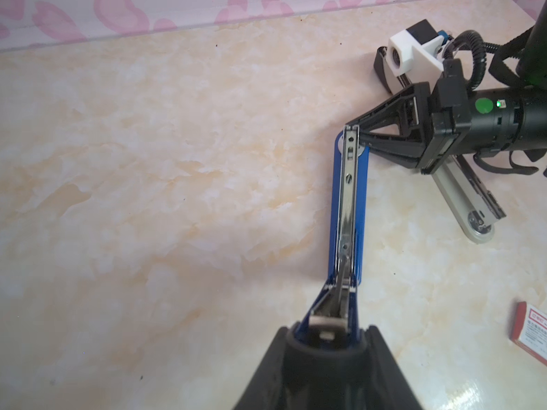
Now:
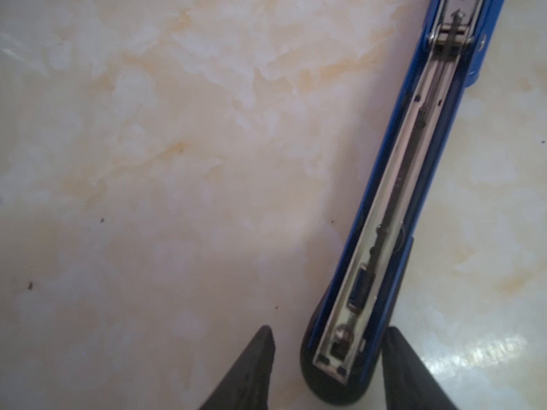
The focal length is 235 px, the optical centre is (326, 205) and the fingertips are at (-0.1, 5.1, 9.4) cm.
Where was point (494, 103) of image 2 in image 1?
[369, 257]
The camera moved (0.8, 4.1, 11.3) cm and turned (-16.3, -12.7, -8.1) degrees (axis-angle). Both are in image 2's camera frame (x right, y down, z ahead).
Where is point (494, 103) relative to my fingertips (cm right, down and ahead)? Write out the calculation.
Match in image 1: (369, 257)
Lens distortion: small, but non-square pixels can throw off triangulation
Estimated depth ~ 12.3 cm
Right of the camera ~ 8.8 cm
Down from the camera ~ -5.0 cm
Offset = (right, down, depth) - fingertips = (8.8, -5.0, 12.3) - (-0.1, 5.1, 9.4) = (8.9, -10.1, 2.9) cm
Between the fingers? no
